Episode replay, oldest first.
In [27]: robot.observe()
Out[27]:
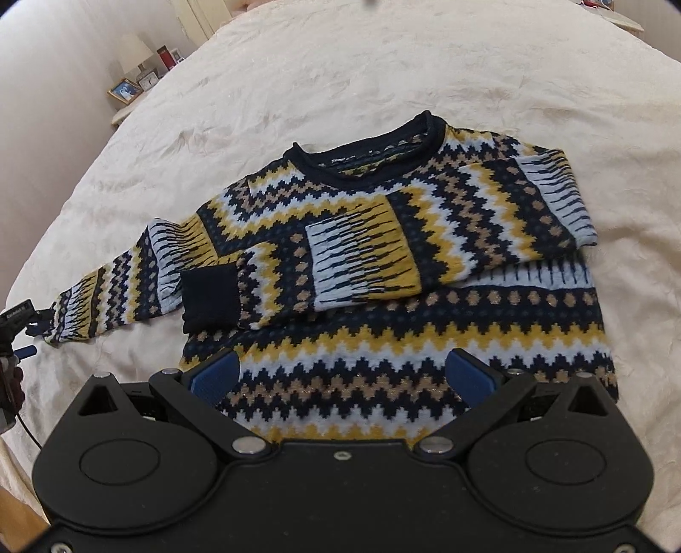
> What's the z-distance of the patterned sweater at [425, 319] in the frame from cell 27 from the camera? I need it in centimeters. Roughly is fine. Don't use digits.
Twenty-one centimetres
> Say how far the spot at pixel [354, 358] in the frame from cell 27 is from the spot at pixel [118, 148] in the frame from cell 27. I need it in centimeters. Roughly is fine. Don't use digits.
Seventy-seven centimetres
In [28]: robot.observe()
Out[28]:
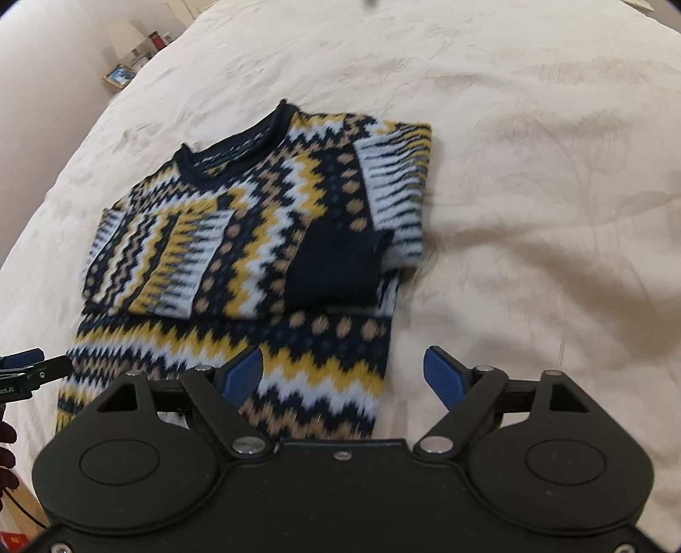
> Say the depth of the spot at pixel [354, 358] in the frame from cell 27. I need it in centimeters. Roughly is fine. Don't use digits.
Twenty-one centimetres
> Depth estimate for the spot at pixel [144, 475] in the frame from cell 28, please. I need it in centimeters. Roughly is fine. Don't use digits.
Four centimetres
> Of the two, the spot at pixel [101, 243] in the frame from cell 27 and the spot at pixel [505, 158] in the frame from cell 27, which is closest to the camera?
The spot at pixel [505, 158] in the frame from cell 27
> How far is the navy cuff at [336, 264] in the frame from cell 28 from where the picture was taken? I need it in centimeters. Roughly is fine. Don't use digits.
Nineteen centimetres
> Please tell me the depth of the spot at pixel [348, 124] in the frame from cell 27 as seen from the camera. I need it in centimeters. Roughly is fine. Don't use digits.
Thirty-six centimetres
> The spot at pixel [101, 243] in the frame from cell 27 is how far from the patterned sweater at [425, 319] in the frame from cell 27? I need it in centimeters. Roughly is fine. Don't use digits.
Forty-eight centimetres
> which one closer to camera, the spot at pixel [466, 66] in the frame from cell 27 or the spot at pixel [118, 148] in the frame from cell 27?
The spot at pixel [466, 66] in the frame from cell 27
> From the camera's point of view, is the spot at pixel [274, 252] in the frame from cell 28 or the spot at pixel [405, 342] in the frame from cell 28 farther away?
The spot at pixel [274, 252] in the frame from cell 28
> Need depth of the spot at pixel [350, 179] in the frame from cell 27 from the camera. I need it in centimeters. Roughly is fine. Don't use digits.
Thirty-one centimetres
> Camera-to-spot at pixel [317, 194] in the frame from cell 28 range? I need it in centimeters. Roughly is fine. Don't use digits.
Twenty-three centimetres
